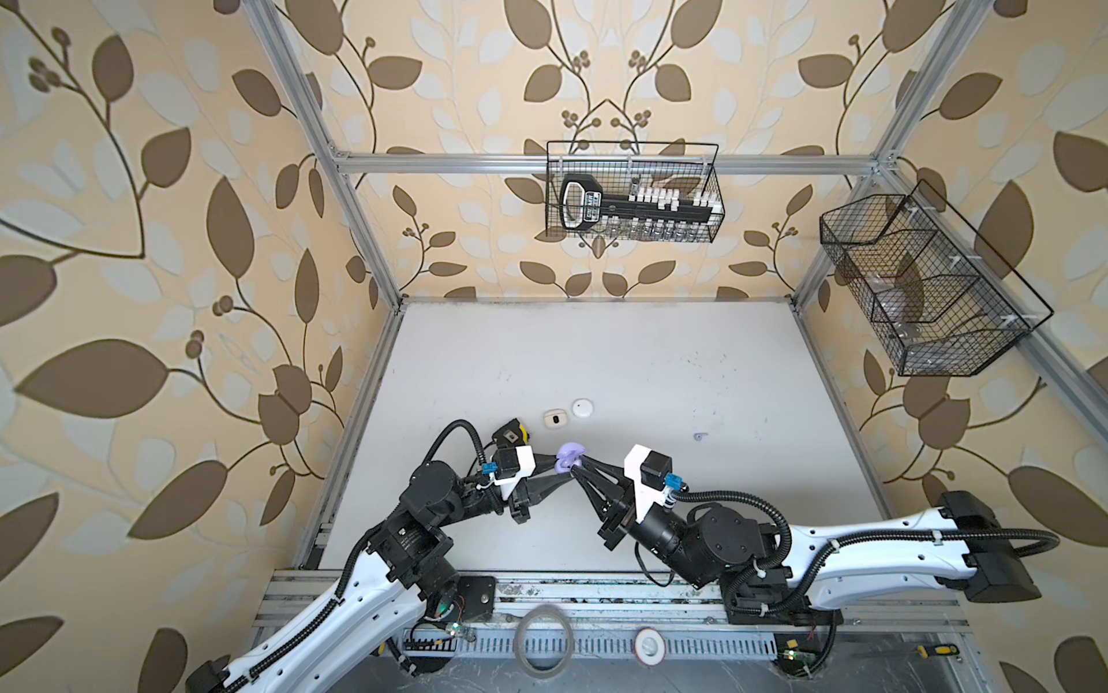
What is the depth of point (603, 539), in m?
0.53
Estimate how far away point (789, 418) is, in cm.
98.5
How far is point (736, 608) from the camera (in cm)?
48.3
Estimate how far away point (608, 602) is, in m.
0.76
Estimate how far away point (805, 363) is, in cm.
109.1
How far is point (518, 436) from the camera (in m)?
0.92
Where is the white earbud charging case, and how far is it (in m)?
(583, 408), 0.984 m
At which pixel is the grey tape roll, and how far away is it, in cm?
(546, 611), 69.8 cm
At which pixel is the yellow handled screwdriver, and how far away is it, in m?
(924, 652), 0.695 m
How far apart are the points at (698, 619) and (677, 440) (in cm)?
34.5
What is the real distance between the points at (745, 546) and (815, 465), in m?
0.59
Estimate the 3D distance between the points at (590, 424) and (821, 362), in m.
0.67
